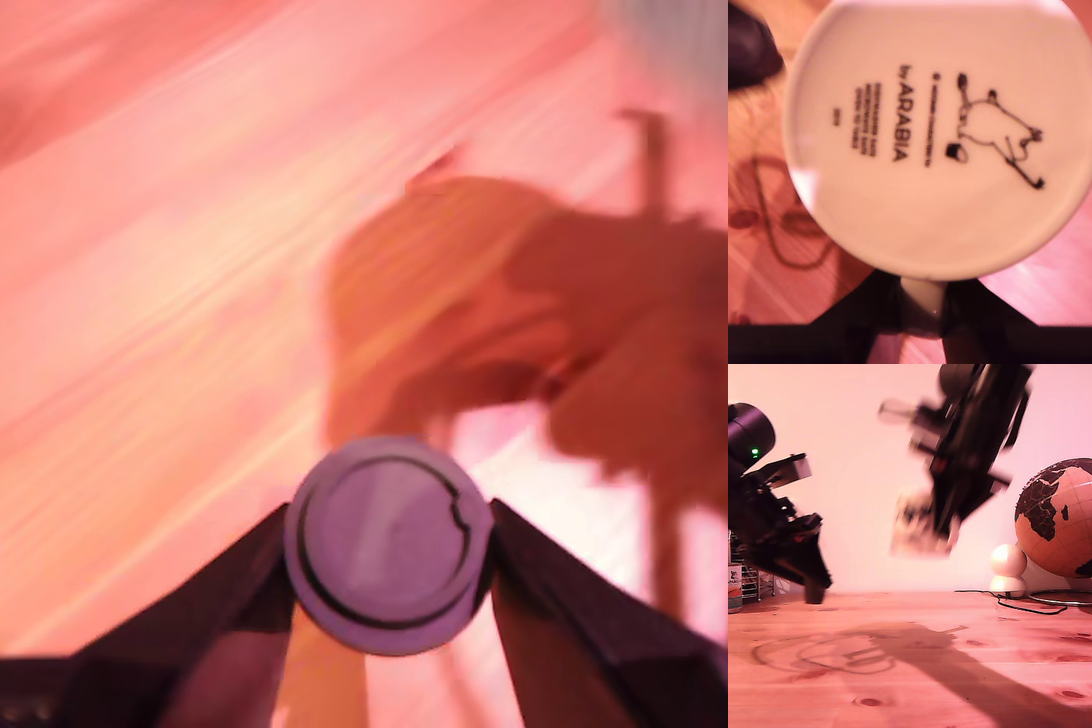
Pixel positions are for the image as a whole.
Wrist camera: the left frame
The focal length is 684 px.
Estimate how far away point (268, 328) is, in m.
0.228
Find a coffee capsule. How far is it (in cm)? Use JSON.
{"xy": [390, 544], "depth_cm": 12.1}
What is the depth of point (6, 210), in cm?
24.2
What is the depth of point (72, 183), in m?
0.248
